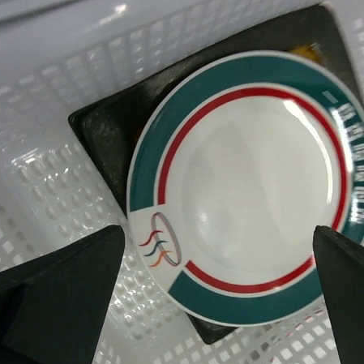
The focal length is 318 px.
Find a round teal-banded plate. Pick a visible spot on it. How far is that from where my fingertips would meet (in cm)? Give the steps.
Where the fingertips would meet: pixel (217, 232), depth ~ 14.9 cm
Round teal-banded plate: pixel (252, 185), depth ~ 24.5 cm
Forward = object depth - fingertip depth = 24.5 - 14.9 = 9.6 cm
Right of the fingertips ~ 2.3 cm
Down from the fingertips ~ -2.6 cm
Total distance = sqrt(forward**2 + right**2 + down**2) = sqrt(9.6**2 + 2.3**2 + (-2.6)**2) = 10.2 cm
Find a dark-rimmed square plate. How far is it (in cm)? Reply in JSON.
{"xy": [106, 136], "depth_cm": 19.1}
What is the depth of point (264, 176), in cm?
24.7
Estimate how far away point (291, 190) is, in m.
0.256
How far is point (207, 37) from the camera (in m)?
0.184
